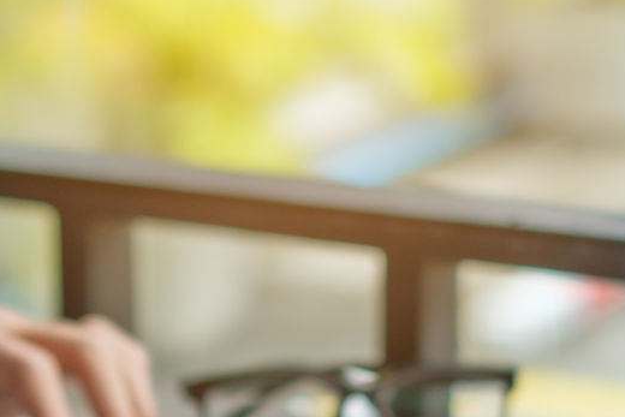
<question>So which is further, the surface at 505,224 or the surface at 121,281?</question>
<answer>The surface at 121,281.</answer>
<question>Is the surface at 87,176 more remote from the camera than the surface at 57,343?</question>
<answer>Yes.</answer>
<question>How far off is the eyeglasses from whoever took this picture?</question>
<answer>0.986 meters.</answer>
<question>How far is the surface at 121,281 located from the eyeglasses at 357,404?</question>
<answer>0.211 meters.</answer>
<question>distance the surface at 87,176 and the surface at 505,224</question>
<answer>0.227 meters.</answer>
